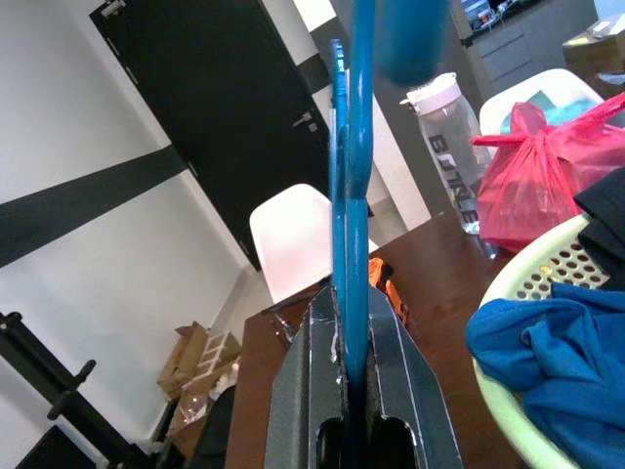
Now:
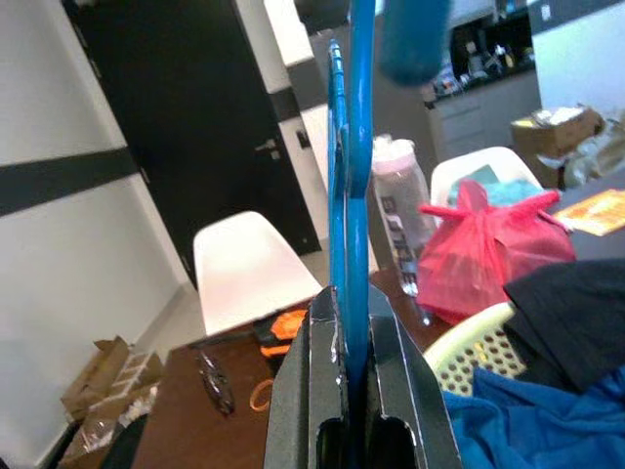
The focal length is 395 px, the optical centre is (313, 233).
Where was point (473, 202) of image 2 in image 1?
[529, 125]
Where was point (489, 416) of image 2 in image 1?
[576, 315]
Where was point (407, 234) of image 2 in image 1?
[461, 171]
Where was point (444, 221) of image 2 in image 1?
[500, 150]
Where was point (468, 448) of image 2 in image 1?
[554, 349]
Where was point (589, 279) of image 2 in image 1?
out of view
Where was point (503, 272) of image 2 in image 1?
[571, 189]
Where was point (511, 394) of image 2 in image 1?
[595, 304]
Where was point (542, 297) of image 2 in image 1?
[621, 201]
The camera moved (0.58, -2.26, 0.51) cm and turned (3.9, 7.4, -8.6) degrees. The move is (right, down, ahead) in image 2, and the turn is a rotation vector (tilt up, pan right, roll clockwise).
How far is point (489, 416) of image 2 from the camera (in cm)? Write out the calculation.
Match in image 1: (576, 315)
Lens distortion: small
With the camera's turn undone = (576, 315) rotated by (-3.9, -7.4, 8.6) degrees = (496, 370)
Disparity in y = 370 - 416 = -46 px
Pixels from centre = 370 - 233 = 137 px
Depth = (focal length * move down - pixels from centre * move ahead) / disparity = (395 * (-2.26) - 137 * 0.51) / (-46) = (-892.7 - 69.87) / (-46) = -962.57 / (-46) = 20.9 cm
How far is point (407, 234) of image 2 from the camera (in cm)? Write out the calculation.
Match in image 1: (461, 171)
Lens distortion: small
With the camera's turn undone = (461, 171) rotated by (-3.9, -7.4, 8.6) degrees = (410, 218)
Disparity in y = 218 - 234 = -16 px
Pixels from centre = 218 - 233 = -15 px
Depth = (focal length * move down - pixels from centre * move ahead) / disparity = (395 * (-2.26) - (-15) * 0.51) / (-16) = (-892.7 - (-7.65)) / (-16) = -885.05 / (-16) = 55.3 cm
